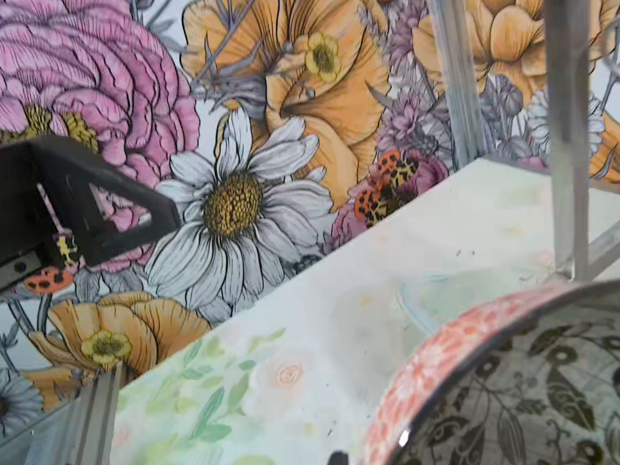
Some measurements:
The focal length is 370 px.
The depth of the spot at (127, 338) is 62.3 cm.
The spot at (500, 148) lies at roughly 65.8 cm from the camera.
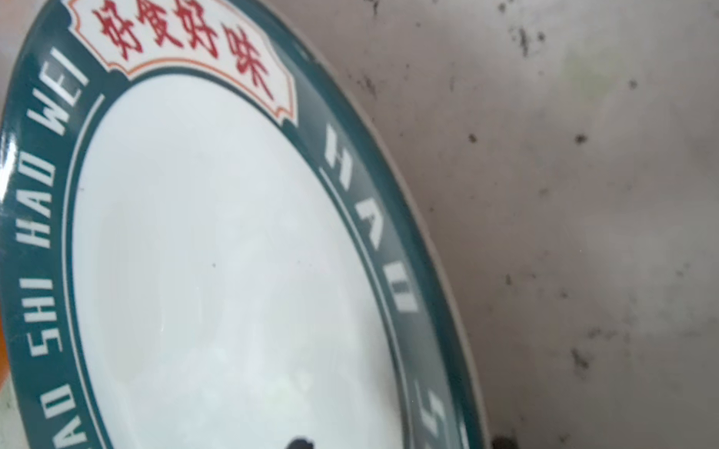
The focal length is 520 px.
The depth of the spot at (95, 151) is 16.5 cm.
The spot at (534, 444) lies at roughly 10.3 cm from the camera.
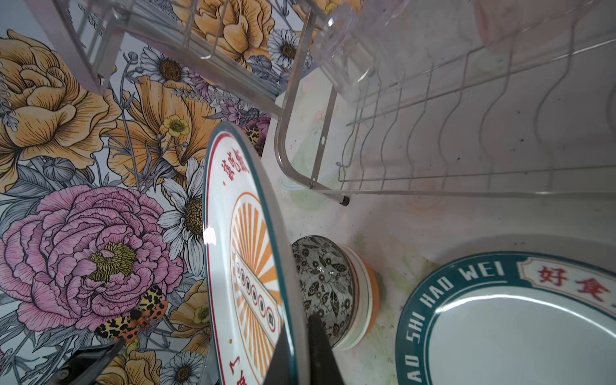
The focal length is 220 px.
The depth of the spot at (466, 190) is 23.4 cm.
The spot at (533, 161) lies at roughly 19.8 cm from the camera.
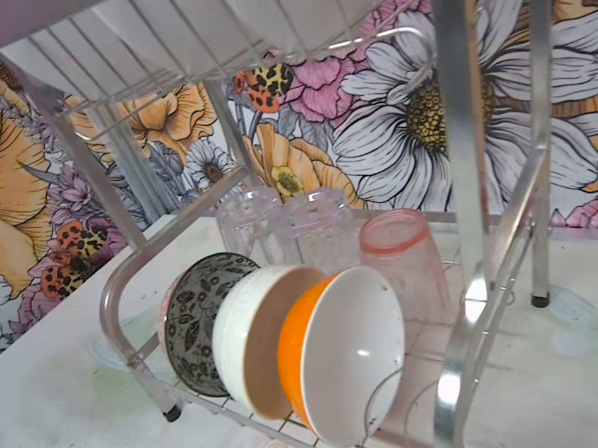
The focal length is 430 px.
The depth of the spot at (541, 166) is 30.0 cm.
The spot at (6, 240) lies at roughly 74.1 cm from the camera.
